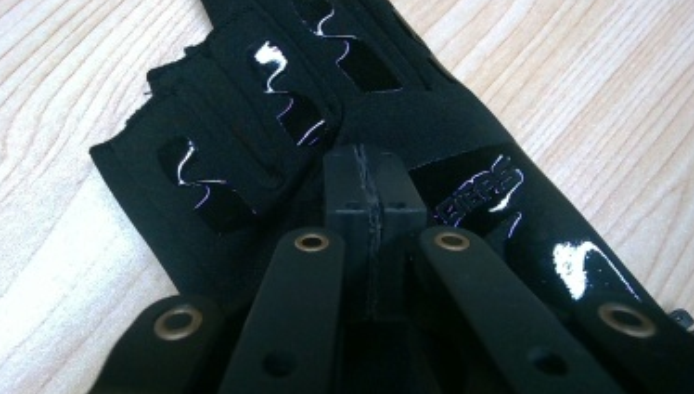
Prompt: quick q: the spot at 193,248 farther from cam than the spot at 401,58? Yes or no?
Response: No

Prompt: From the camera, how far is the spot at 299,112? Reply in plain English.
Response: The depth is 0.12 metres.

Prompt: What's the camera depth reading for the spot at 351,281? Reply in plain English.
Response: Around 0.09 metres.

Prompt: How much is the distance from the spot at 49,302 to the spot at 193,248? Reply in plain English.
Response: Estimated: 0.04 metres.

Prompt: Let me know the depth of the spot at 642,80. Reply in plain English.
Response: Depth: 0.14 metres.

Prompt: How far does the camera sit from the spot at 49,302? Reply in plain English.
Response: Somewhere near 0.10 metres.

